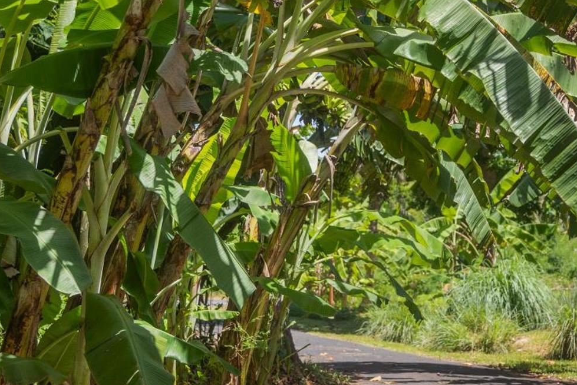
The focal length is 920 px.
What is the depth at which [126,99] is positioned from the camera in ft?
15.8

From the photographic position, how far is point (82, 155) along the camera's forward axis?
4.34 metres

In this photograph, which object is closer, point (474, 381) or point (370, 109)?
point (370, 109)

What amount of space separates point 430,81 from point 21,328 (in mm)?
2639

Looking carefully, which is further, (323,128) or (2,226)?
(323,128)

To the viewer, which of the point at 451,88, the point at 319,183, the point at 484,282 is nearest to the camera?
the point at 451,88

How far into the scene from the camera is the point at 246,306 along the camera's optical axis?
7889 millimetres

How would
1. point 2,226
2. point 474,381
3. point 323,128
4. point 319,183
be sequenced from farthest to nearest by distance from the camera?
point 323,128, point 474,381, point 319,183, point 2,226

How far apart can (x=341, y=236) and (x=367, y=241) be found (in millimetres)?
212

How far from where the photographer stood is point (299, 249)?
8233mm

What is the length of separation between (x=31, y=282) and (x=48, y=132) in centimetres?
78

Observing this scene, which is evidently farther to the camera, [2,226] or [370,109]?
[370,109]

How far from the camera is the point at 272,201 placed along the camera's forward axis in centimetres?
563

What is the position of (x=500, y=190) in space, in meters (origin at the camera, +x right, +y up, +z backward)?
(2.92, 0.02, -12.39)

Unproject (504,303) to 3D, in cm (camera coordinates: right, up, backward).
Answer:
(462, -239, -1933)

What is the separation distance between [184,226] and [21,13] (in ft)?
4.16

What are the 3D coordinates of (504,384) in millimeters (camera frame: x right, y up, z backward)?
(3027, -2702, -12703)

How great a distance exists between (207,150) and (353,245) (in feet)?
6.19

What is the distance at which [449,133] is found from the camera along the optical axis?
6.23 m

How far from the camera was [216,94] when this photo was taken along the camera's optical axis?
261 inches

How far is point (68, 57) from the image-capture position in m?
4.26

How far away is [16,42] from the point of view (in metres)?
5.15

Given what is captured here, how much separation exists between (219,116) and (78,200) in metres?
1.10
